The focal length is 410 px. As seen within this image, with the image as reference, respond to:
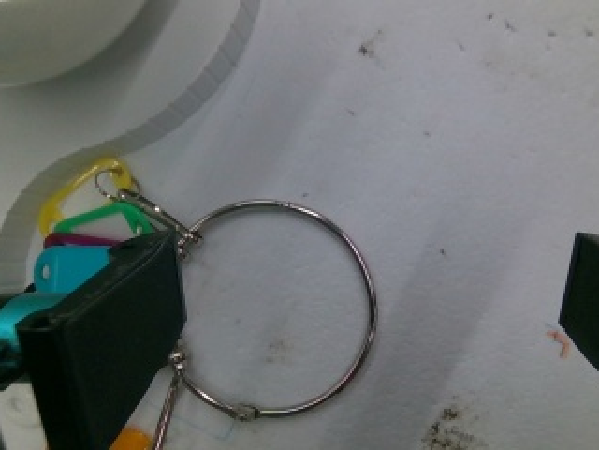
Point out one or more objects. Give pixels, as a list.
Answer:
- key ring (285, 310)

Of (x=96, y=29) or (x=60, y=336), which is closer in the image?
(x=60, y=336)

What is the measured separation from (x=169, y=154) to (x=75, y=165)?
39 mm

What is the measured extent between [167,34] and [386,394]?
0.169 m

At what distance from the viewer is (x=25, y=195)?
17.5cm

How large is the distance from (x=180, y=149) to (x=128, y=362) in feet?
0.405

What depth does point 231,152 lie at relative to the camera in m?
0.175

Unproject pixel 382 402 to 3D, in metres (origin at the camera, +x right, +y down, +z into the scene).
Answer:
(0.032, 0.068, 0.153)

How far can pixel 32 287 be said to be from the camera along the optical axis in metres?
0.175

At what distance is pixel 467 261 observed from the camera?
0.154 meters

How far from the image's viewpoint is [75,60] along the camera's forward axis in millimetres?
148

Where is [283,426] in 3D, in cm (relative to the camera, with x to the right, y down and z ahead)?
(-0.6, 7.8, 15.8)

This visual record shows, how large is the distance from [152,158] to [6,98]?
6.5cm

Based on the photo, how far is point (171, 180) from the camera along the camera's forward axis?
17.8 centimetres

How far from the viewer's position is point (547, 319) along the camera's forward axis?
14.6cm

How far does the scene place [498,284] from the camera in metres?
0.150

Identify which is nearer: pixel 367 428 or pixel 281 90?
pixel 367 428

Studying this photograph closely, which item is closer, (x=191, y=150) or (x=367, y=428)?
(x=367, y=428)
